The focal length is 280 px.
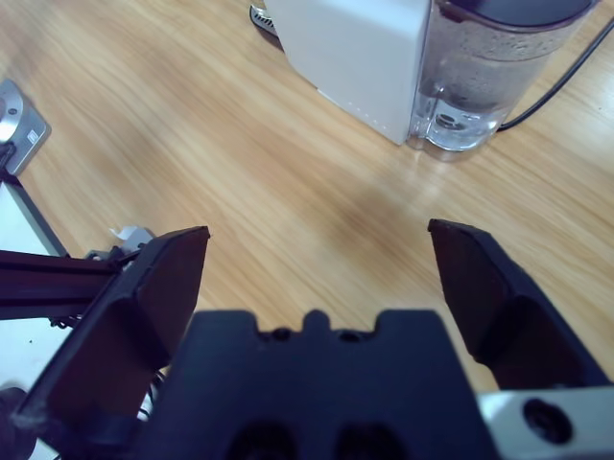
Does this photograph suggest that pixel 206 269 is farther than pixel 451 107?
Yes

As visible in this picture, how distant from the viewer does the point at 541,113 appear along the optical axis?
28.5 cm

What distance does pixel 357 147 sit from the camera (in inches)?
12.69

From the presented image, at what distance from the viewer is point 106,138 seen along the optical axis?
40.8cm

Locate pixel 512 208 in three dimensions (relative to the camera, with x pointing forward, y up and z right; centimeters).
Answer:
(27.8, 3.4, 19.4)

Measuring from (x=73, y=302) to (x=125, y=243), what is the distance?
0.110 metres

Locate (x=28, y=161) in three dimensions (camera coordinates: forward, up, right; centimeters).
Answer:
(43.7, 13.0, -45.4)

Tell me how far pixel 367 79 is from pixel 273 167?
0.144m

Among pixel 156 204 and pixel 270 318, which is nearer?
pixel 270 318

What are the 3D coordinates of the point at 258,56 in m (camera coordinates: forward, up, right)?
(0.371, 0.245, -0.074)

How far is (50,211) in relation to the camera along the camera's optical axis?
413 millimetres

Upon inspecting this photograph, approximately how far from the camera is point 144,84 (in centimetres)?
40.7

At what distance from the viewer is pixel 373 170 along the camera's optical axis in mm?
314

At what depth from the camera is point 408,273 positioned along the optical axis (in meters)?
0.290

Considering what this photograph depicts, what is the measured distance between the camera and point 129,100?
1.339 feet

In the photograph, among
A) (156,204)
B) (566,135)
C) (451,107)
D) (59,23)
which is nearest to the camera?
(451,107)

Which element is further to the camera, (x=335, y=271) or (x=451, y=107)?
(x=335, y=271)

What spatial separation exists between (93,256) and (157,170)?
0.434 feet

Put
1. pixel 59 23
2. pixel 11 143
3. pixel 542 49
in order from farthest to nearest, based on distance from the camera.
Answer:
pixel 59 23, pixel 11 143, pixel 542 49

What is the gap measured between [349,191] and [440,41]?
165 millimetres

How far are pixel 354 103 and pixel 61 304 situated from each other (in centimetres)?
34.6

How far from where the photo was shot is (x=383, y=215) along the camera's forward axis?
30.5 centimetres

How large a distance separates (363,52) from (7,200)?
1.908 ft
